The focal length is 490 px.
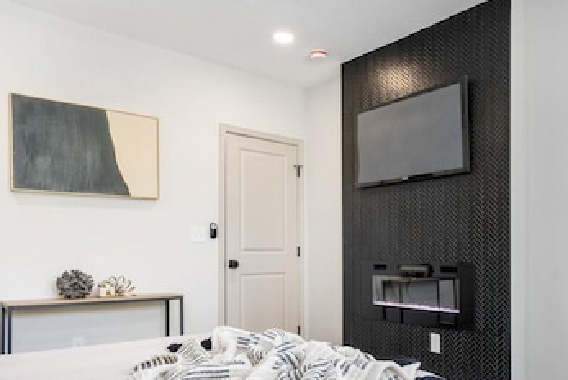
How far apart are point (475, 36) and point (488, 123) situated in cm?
59

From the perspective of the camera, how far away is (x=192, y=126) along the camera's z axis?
418cm

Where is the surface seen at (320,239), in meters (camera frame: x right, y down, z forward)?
(0.34, 0.46, 4.52)

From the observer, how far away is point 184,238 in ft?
13.2

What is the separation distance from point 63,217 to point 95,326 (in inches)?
30.3

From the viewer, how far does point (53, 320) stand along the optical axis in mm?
3428

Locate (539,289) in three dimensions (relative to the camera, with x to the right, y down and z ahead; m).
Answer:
(1.56, 0.60, 2.77)

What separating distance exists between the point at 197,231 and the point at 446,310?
2052 mm

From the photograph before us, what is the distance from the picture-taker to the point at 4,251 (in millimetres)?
3358

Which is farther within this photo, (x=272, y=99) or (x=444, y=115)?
(x=272, y=99)

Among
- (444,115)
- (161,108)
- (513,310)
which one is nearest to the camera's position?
(513,310)

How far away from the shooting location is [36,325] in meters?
3.37

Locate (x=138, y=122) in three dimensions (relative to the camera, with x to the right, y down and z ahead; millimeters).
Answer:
(-1018, -466, 3894)

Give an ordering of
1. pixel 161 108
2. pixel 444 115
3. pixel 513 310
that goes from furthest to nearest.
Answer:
pixel 161 108, pixel 444 115, pixel 513 310

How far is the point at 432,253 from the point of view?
3276 millimetres

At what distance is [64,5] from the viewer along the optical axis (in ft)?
11.7

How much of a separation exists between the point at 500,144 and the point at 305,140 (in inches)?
86.6

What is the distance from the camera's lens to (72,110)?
12.0 feet

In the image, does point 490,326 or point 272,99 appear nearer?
point 490,326

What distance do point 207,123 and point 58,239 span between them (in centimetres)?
142

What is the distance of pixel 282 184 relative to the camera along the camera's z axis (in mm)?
4614

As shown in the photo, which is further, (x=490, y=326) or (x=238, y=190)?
(x=238, y=190)

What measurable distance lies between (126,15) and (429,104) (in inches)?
82.2
